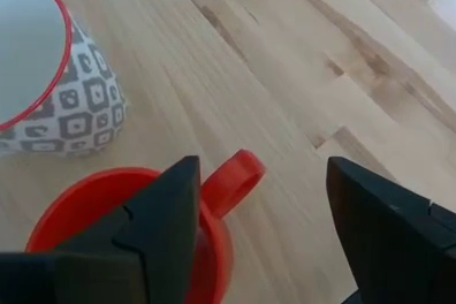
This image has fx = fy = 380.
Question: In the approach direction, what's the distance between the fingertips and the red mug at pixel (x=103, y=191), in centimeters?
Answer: 5.4 cm along the approach axis.

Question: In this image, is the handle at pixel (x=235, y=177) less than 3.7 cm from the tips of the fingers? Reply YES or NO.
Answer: NO

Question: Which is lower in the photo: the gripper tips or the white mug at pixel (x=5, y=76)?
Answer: The gripper tips are lower in the photo.

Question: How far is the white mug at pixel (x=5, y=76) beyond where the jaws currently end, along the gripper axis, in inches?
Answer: 3.2 in.

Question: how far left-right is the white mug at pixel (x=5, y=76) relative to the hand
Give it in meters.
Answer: That's 0.125 m left.

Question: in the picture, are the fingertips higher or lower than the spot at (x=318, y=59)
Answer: The fingertips are lower in the picture.

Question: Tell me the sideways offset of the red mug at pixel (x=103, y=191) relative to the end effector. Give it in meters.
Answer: Roughly 0.074 m left for the red mug at pixel (x=103, y=191).

